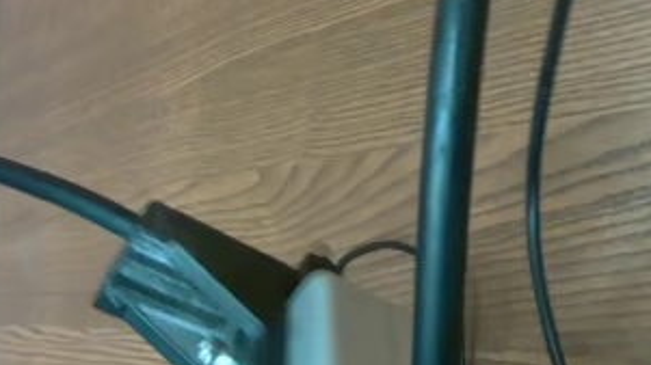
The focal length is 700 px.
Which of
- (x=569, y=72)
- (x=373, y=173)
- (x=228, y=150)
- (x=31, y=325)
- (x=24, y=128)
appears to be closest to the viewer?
(x=569, y=72)

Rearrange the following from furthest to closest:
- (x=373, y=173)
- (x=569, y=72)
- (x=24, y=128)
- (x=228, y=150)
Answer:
1. (x=24, y=128)
2. (x=228, y=150)
3. (x=373, y=173)
4. (x=569, y=72)

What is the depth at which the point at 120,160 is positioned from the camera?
0.666 m

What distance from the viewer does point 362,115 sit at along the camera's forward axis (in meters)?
0.452

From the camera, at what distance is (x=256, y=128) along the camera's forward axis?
0.531 meters

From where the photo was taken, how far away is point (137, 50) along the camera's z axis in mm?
664

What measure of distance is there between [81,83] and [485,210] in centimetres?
48.9

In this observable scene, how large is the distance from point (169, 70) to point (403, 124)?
0.265 metres

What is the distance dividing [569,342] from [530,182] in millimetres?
85

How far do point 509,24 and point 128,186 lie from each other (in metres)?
0.394

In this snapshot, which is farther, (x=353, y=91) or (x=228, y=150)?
(x=228, y=150)

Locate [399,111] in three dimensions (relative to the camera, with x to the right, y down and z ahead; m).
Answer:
(0.046, -0.043, 0.431)

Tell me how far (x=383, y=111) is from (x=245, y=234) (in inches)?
6.02

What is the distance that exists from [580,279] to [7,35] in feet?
2.460

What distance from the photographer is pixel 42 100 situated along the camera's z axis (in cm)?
79.4

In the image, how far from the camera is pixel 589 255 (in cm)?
32.8

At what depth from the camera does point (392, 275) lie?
420 mm

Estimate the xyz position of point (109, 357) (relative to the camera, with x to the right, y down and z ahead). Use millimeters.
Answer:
(-187, 156, 651)

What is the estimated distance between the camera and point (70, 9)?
2.515 ft

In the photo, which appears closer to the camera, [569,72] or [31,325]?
[569,72]

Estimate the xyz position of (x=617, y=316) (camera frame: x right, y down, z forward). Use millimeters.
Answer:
(139, 64, 314)

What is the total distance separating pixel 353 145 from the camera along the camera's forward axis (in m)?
0.456
